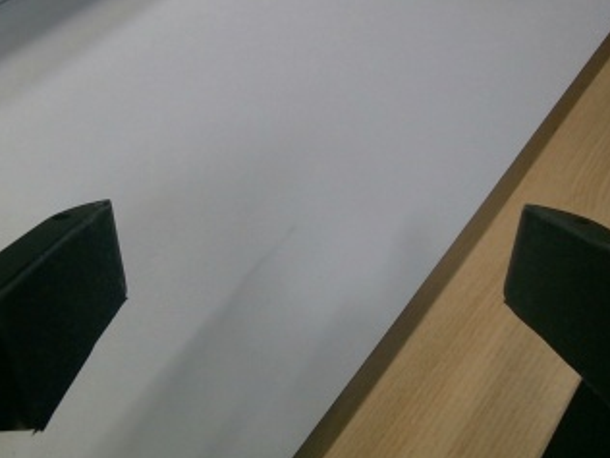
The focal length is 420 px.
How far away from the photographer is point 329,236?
0.14 meters

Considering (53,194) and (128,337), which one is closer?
(128,337)

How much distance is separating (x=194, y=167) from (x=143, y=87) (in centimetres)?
5.3

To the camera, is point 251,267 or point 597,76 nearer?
point 251,267

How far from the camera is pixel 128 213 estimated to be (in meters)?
0.15

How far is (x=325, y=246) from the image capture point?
0.14 m

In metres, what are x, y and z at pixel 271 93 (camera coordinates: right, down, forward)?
(-0.015, -0.058, 0.180)

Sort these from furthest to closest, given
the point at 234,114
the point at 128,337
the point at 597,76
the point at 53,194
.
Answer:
the point at 597,76, the point at 234,114, the point at 53,194, the point at 128,337

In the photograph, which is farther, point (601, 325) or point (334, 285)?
point (334, 285)

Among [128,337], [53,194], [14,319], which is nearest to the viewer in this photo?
[14,319]

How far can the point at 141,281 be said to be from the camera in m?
0.14

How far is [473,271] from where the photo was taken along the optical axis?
6.16 inches

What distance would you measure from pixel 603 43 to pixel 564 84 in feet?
0.14

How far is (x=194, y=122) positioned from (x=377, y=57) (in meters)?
0.09

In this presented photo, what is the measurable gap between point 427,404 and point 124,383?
9.3cm

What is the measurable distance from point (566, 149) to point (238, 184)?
5.58 inches

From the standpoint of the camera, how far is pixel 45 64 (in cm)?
18.9

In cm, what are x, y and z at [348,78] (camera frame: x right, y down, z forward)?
(1.9, -6.6, 18.5)

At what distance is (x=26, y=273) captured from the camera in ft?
0.20

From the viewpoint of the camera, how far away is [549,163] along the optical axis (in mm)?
181

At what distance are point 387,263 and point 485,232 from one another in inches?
1.95

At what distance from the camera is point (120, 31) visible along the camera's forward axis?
0.657 feet

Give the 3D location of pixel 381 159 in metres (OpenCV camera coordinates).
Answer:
(0.029, -0.027, 0.163)
